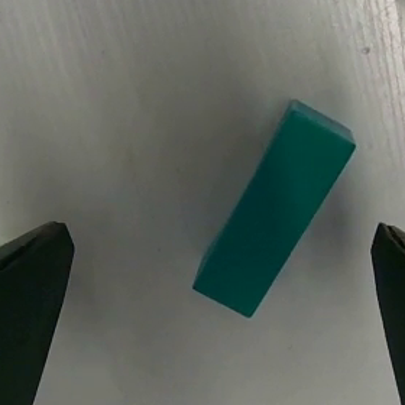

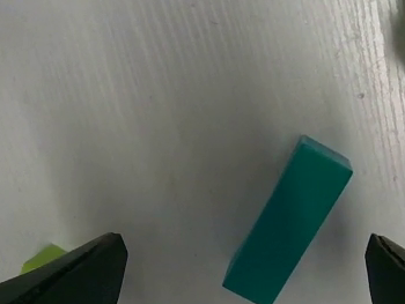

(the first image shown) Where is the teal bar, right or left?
right
